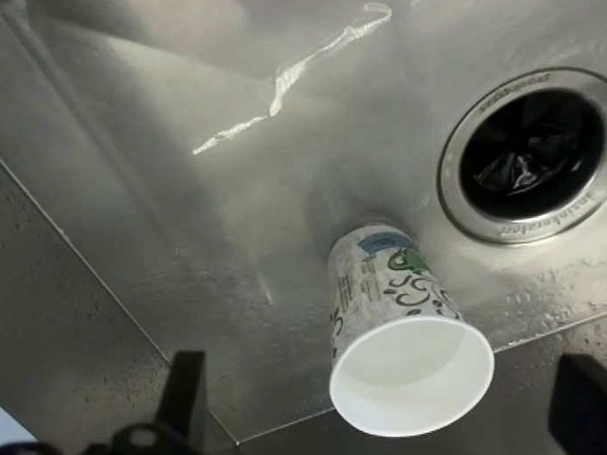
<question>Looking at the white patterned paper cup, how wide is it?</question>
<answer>0.076 metres</answer>
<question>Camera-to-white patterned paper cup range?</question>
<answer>0.354 metres</answer>
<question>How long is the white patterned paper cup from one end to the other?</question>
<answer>0.121 metres</answer>
